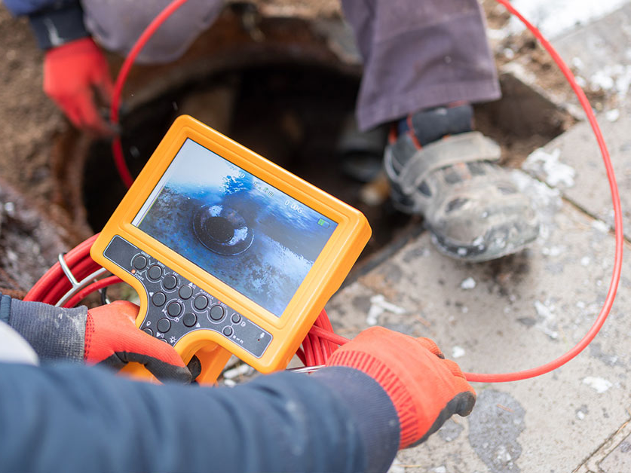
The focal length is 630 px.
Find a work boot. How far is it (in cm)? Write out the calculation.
Location: (458, 185)
Edge pixels: (402, 120), (513, 252)
Size in the image = sqrt((513 - 402)**2 + (252 - 120)**2) = 172 px
Actual size ~ 20.3 cm
Distance = focal length * actual size / size in the image = 630 * 20.3 / 172 = 74.4 cm
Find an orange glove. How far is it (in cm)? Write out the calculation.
Location: (410, 379)
Edge pixels: (356, 337), (464, 415)
Size in the image = sqrt((464 - 356)**2 + (415 - 337)**2) = 133 px
Actual size ~ 11.2 cm
Distance = focal length * actual size / size in the image = 630 * 11.2 / 133 = 53.1 cm
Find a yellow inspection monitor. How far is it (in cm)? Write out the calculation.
Location: (229, 248)
Edge pixels: (129, 192), (322, 309)
Size in the image = sqrt((322 - 129)**2 + (309 - 192)**2) = 226 px
Actual size ~ 21.0 cm
Distance = focal length * actual size / size in the image = 630 * 21.0 / 226 = 58.5 cm
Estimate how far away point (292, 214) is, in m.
0.58
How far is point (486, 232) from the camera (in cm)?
68.7
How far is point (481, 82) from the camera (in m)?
0.76
